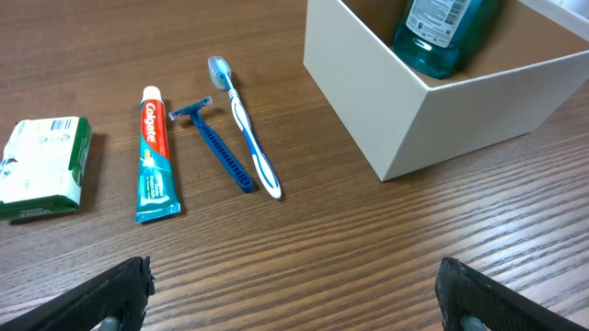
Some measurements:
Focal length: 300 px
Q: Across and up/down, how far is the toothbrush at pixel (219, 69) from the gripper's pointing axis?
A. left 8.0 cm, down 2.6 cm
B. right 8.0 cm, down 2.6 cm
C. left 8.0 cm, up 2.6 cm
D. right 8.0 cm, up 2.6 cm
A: C
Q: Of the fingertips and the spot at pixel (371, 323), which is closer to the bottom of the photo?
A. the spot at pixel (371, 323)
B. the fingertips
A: A
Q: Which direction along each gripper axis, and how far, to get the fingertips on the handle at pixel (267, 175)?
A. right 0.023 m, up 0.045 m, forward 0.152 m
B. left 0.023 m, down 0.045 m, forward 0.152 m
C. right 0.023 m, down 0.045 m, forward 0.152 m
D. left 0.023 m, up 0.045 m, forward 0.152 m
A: B
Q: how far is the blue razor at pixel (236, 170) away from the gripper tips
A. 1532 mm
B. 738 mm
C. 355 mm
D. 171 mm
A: D
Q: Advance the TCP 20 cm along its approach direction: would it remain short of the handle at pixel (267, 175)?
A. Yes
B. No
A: B
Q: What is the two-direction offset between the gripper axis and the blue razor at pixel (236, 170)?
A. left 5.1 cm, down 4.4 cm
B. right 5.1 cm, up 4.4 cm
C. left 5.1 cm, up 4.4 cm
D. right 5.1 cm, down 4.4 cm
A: A
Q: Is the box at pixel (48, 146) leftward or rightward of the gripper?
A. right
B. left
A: B
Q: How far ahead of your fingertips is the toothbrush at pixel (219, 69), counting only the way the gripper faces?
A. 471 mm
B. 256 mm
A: B
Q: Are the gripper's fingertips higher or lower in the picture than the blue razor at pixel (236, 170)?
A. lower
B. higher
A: A
